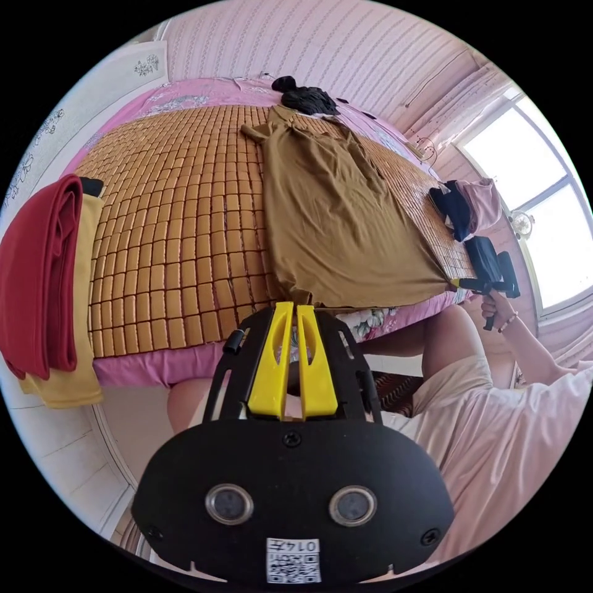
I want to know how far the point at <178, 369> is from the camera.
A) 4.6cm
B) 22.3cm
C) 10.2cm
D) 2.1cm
B
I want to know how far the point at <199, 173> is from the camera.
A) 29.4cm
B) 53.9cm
A
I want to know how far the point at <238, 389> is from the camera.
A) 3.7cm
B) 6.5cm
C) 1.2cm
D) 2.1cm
B
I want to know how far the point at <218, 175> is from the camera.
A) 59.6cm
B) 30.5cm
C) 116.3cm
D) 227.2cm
B
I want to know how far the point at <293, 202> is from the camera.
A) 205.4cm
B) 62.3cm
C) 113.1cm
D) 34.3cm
D
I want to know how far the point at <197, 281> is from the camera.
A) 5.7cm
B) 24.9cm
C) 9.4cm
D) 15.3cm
B
